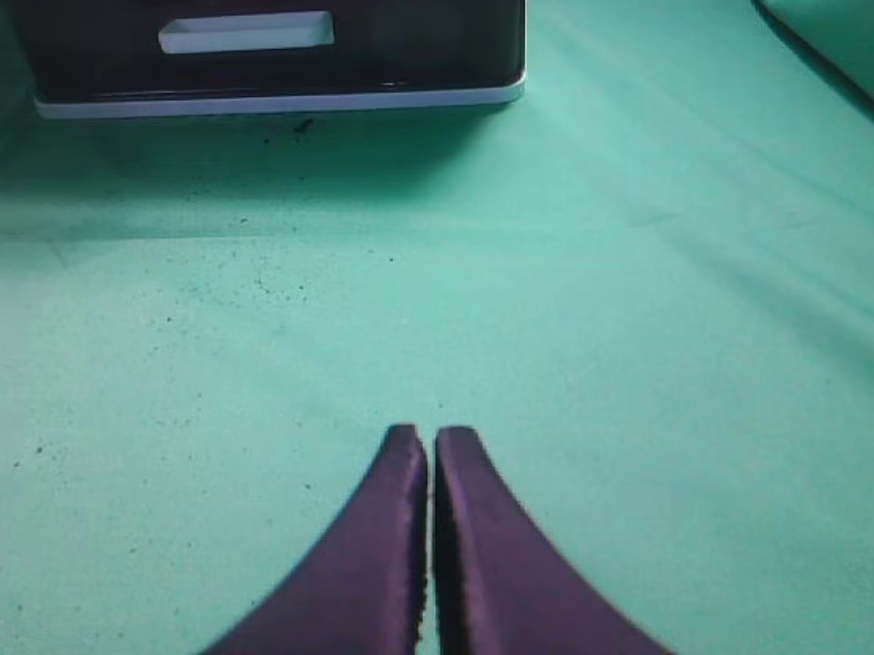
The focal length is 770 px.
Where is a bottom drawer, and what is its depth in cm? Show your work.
Location: (433, 33)
Opposite edges: (28, 54), (523, 26)
Size in the image = √((523 − 28)² + (54 − 26)²) = 496 px
Physical size ≈ 31.9 cm
Distance from the camera = focal length × physical size ÷ size in the image = 770 × 31.9 ÷ 496 = 49.5 cm
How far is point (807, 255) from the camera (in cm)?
34.8
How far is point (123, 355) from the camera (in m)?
0.34
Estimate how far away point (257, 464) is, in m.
0.28
